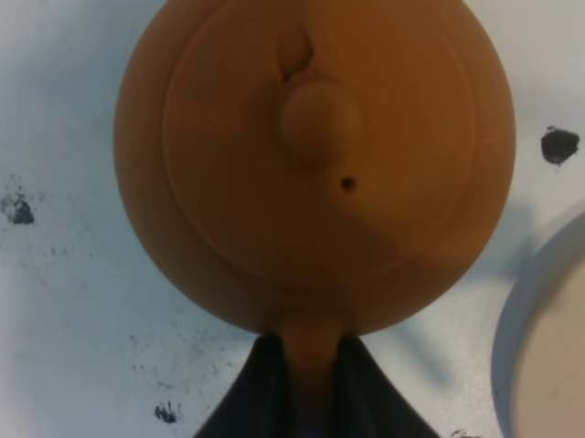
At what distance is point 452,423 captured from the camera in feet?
0.539

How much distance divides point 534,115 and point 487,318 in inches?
2.36

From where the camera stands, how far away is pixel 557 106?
0.159 metres

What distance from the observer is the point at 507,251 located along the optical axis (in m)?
0.161

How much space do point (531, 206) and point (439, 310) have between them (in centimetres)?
4.0

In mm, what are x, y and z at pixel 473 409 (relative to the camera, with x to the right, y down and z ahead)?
(53, 57, 164)

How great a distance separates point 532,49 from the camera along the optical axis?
0.163 m

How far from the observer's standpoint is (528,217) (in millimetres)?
160

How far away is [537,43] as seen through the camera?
0.163 m

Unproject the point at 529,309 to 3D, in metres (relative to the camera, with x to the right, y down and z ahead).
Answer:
(0.069, 0.027, 0.161)

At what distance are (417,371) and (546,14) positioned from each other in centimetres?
11.1

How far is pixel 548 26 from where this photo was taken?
16.3cm

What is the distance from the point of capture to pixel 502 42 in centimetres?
16.1
